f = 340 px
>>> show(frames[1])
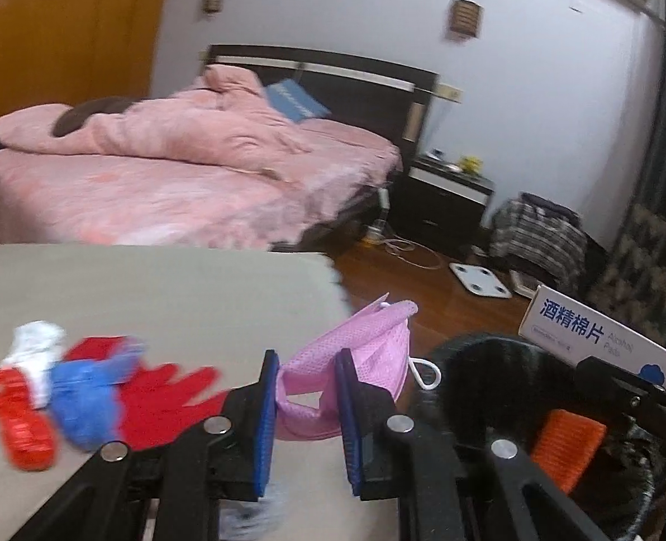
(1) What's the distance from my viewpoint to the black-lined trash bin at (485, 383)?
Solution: 408 mm
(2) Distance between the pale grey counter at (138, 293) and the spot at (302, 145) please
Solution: 1157 mm
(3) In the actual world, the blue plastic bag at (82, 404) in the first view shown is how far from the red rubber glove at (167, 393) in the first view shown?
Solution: 81 mm
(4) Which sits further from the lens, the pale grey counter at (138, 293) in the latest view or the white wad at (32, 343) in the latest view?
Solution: the pale grey counter
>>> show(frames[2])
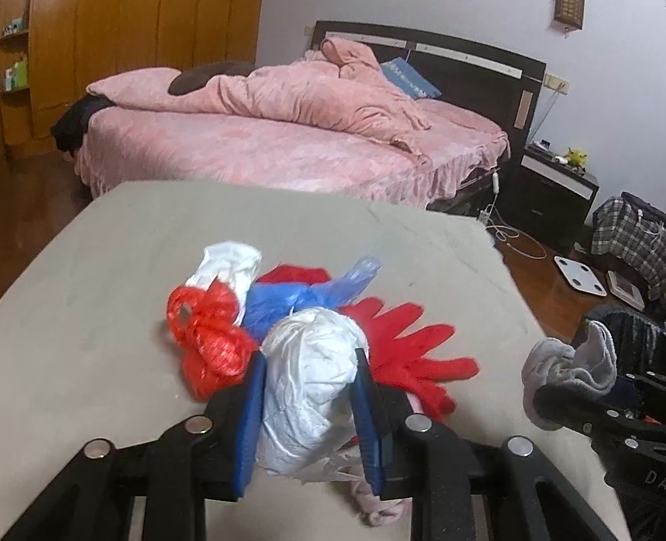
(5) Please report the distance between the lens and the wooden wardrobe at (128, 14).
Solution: 1850 mm
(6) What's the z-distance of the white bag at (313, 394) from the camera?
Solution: 102 mm
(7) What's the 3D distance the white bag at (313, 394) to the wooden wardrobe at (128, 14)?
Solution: 3234 mm
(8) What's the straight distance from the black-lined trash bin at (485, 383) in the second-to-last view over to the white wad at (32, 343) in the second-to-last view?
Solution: 508 mm
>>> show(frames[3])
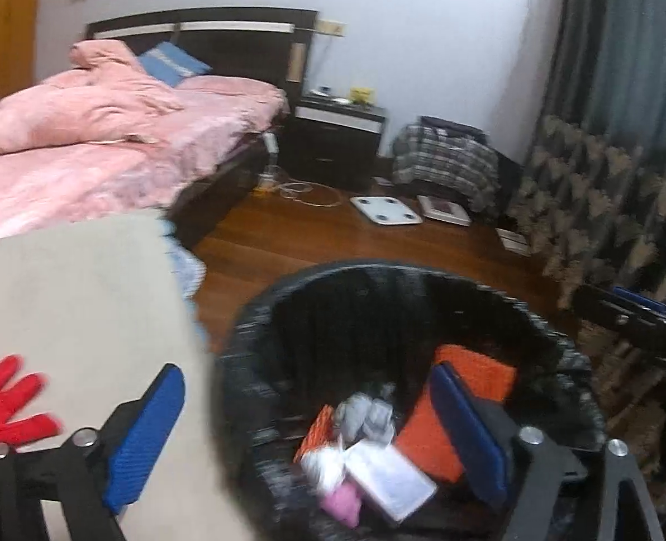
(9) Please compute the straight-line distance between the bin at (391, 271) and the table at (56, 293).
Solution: 358 mm
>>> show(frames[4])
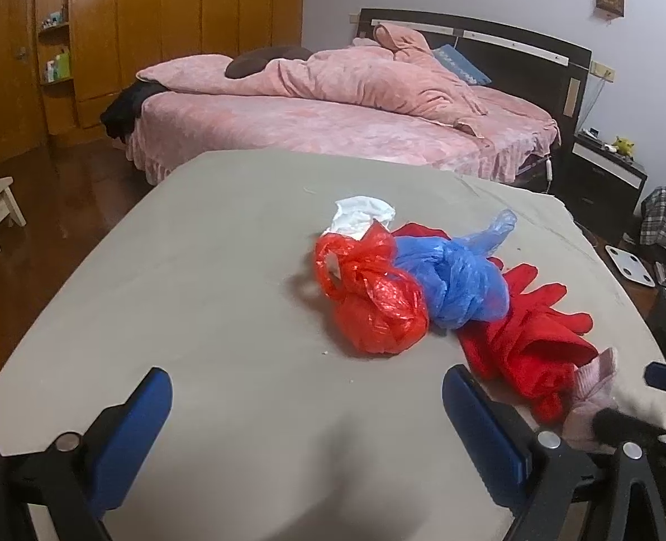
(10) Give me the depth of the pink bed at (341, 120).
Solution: 864 mm
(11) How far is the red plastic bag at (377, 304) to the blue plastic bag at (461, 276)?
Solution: 65 mm
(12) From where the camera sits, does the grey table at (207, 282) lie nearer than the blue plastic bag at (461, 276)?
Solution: no
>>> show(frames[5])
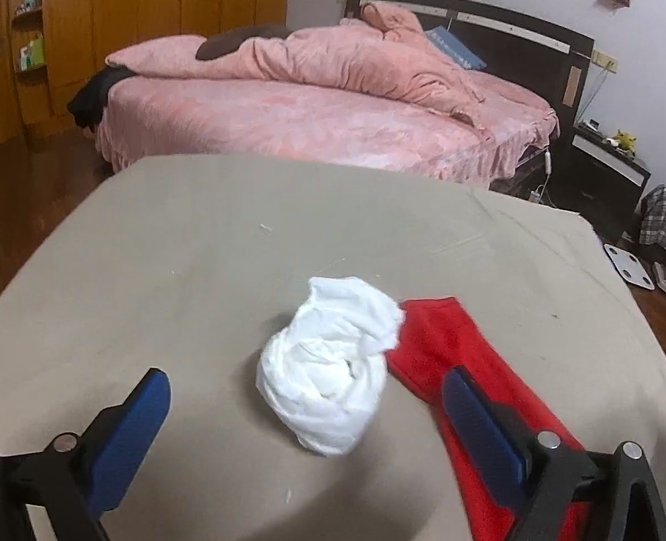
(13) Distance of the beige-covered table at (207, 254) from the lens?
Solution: 231 mm
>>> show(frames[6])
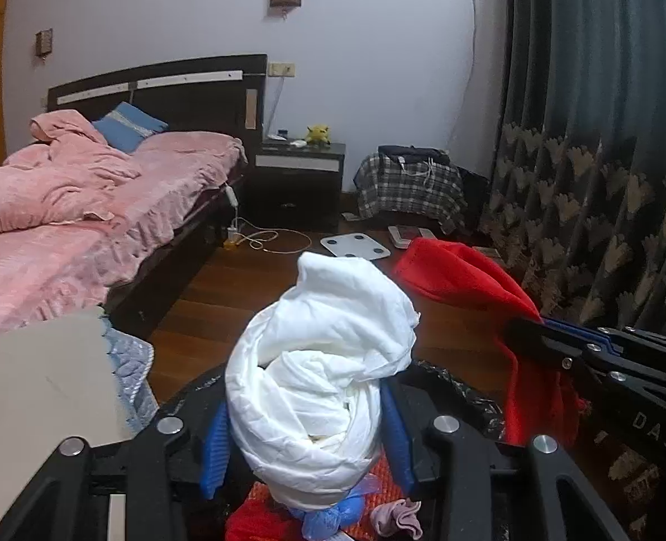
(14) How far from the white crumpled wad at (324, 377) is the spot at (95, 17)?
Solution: 3042 mm
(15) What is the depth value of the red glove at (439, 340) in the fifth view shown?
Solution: 176 mm
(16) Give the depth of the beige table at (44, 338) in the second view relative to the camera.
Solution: 208 mm
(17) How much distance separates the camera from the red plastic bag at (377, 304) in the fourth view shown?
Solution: 192 mm
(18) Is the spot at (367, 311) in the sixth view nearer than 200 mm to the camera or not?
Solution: yes
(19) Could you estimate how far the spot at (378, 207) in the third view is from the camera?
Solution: 1764 mm
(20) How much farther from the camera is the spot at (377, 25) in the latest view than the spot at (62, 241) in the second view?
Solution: 1378 mm
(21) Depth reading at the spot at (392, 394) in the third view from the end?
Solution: 188 mm
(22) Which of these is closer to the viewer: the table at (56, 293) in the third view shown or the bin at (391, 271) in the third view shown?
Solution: the table
